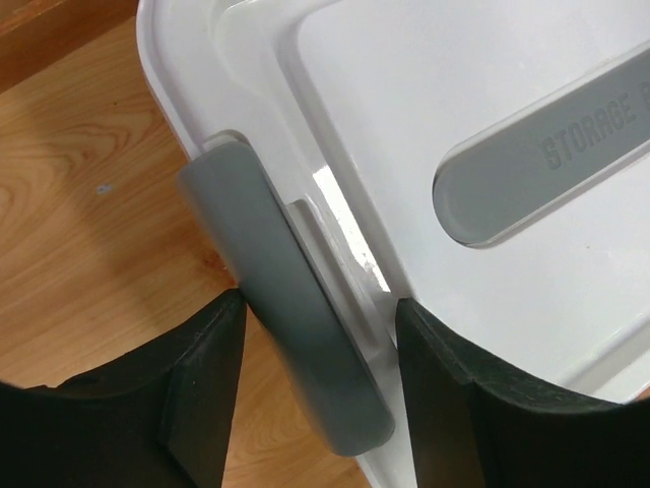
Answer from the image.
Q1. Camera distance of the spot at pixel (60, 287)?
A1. 24.9 centimetres.

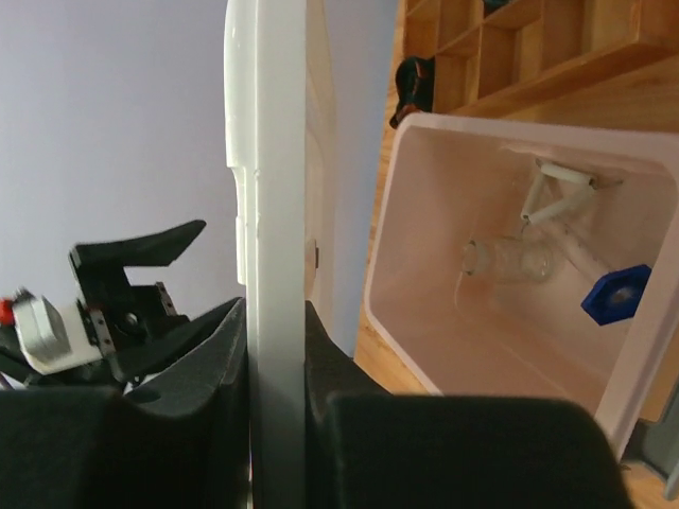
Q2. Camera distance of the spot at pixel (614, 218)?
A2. 39.4 centimetres.

